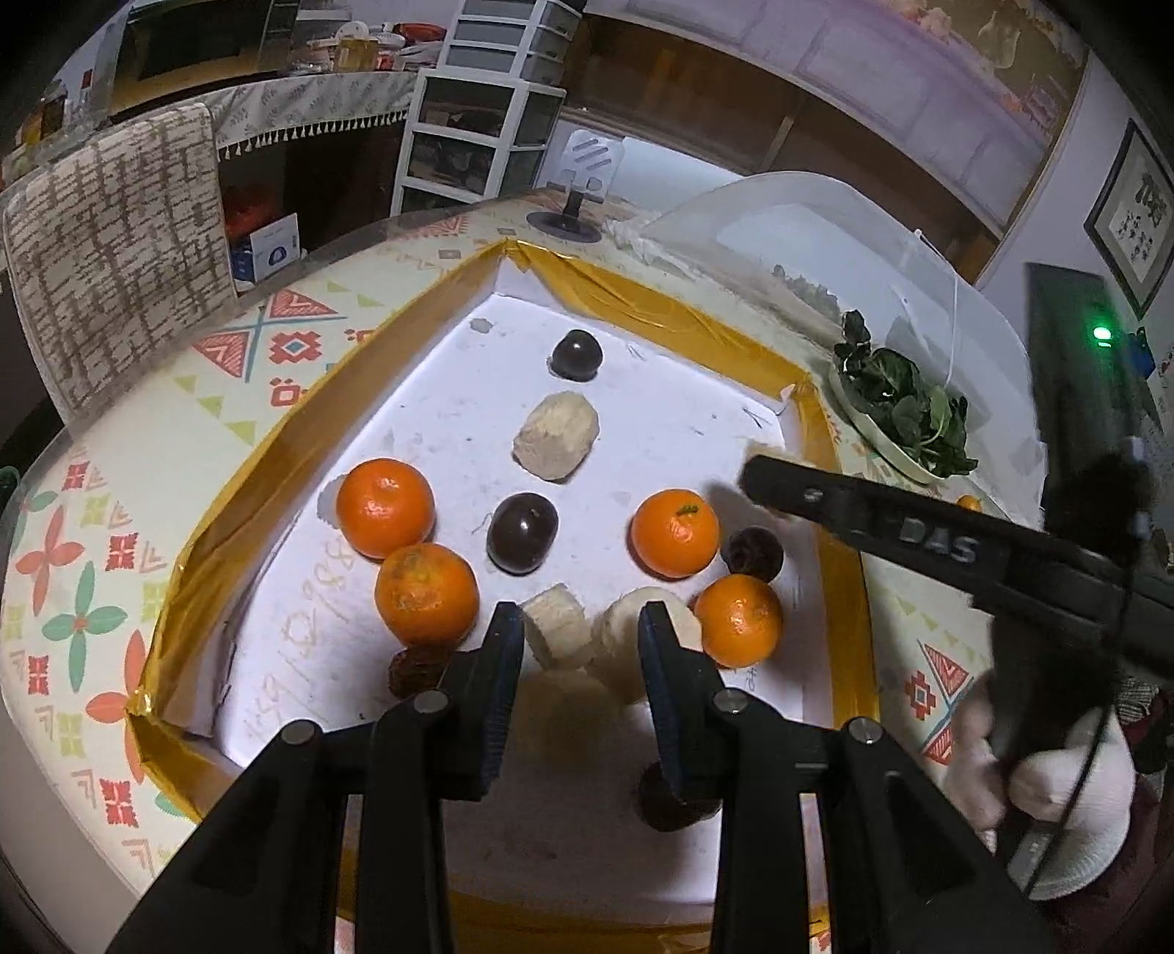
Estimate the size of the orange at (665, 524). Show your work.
Actual size ≈ 3.5 cm
Edges: (643, 502), (706, 565)
Size in pixels = √((706 - 643)² + (565 - 502)²) = 89 px
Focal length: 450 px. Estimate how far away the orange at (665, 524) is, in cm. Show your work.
Distance from the camera = focal length × actual size / size in pixels = 450 × 3.5 / 89 = 17.7 cm
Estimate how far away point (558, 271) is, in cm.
26.8
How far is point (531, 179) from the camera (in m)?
1.238
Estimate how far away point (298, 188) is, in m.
1.141
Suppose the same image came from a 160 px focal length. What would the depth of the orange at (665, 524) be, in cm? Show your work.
Distance from the camera = focal length × actual size / size in pixels = 160 × 3.5 / 89 = 6.3 cm
